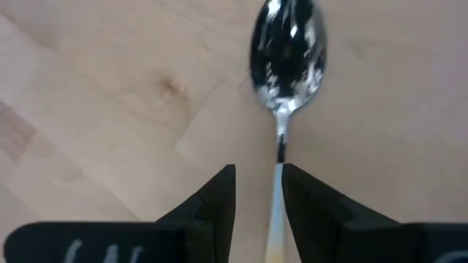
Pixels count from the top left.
So is the spoon left of the fingers, or right of them? right
How far should the fingers shift up or down, in the wrist frame, to be in line with the spoon in meters? Leave out the unit. Count up as positive. 0.054
how much further forward from the jaw tips to the spoon
[meters] Leave out the unit. 0.016
